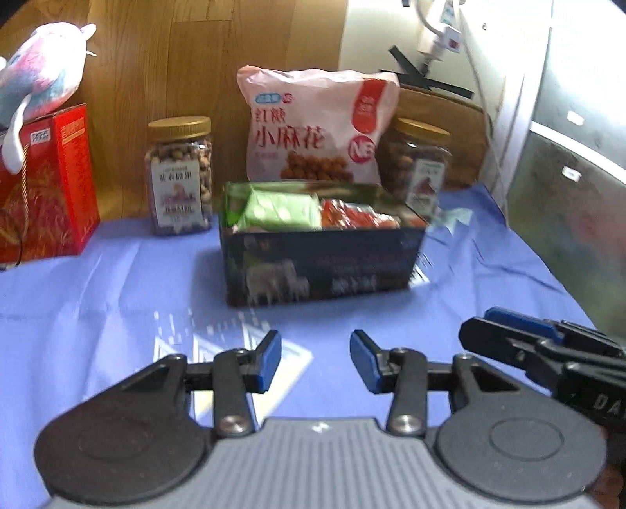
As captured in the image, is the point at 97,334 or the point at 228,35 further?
the point at 228,35

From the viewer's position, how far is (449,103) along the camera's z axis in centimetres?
45.1

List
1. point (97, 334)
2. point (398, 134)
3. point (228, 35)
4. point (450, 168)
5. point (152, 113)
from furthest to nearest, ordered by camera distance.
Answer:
point (450, 168) → point (398, 134) → point (152, 113) → point (228, 35) → point (97, 334)

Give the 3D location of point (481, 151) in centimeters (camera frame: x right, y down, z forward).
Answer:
(36.3, -26.5, 55.0)

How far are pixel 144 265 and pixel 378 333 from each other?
0.270 m

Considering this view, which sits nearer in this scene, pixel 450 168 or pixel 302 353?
pixel 302 353

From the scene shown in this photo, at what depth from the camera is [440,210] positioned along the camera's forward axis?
509 mm

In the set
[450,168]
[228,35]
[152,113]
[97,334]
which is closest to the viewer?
[97,334]

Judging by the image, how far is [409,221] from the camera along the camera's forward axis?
30.6cm

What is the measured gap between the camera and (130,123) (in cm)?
32.9

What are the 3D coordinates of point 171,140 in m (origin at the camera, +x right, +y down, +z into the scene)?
(-0.187, -0.158, 0.303)

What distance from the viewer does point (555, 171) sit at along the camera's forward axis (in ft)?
1.391

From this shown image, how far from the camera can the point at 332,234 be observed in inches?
9.88

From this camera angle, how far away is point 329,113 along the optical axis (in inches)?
14.33

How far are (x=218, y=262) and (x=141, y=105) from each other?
0.278m

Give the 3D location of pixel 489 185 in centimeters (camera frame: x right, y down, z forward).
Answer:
(40.2, -19.7, 59.2)

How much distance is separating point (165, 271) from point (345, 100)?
0.328 m

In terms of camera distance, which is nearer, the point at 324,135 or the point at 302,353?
the point at 302,353

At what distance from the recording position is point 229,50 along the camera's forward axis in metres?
0.316

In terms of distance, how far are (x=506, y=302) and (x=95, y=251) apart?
54.1cm

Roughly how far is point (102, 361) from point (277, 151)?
333 millimetres

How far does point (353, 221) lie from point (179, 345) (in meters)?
0.214

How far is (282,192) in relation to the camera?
13.41 inches
